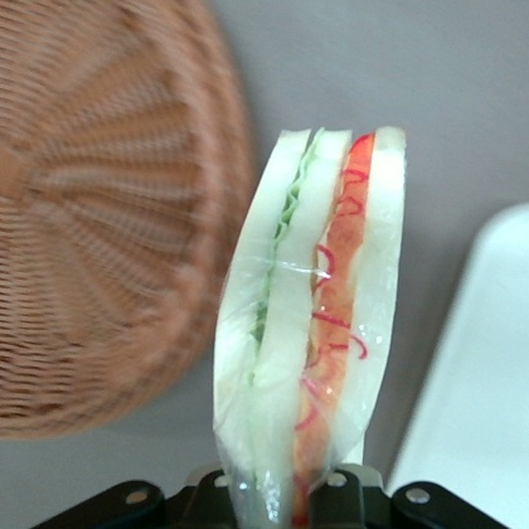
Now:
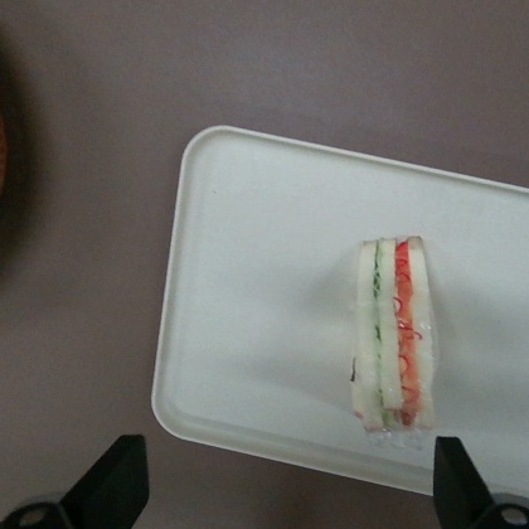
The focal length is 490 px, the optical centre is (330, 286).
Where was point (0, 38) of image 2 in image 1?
[235, 56]
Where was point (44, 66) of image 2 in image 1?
[292, 99]
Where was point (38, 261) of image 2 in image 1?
hidden
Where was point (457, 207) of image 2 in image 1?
out of view
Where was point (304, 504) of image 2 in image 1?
out of view
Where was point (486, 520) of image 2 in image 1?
on the gripper
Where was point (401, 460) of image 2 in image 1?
out of view
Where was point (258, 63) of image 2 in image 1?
out of view
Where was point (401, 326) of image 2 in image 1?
out of view
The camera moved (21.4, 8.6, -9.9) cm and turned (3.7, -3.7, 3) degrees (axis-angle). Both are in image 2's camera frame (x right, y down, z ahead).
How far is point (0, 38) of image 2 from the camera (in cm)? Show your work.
In image 1: (235, 56)
Lens distortion: small
Without the rotation = (235, 56) rotated by (-3.7, 3.7, -3) degrees = (259, 100)
Shift in x = 259 - 0 = 259 px
Pixels from centre = 259 - 330 = -71 px
Depth = (focal length * move right - pixels from centre * move ahead) / shift = (490 * 21.4 - (-71) * (-9.9)) / 259 = (10486 - 702.9) / 259 = 9783.1 / 259 = 37.8 cm
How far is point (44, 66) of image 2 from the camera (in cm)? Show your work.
In image 1: (292, 99)
Lens distortion: small
Without the rotation = (292, 99) rotated by (-3.7, 3.7, -3) degrees = (316, 136)
Shift in x = 316 - 44 = 272 px
Pixels from centre = 316 - 330 = -14 px
Depth = (focal length * move right - pixels from centre * move ahead) / shift = (490 * 21.4 - (-14) * (-9.9)) / 272 = (10486 - 138.6) / 272 = 10347.4 / 272 = 38.0 cm
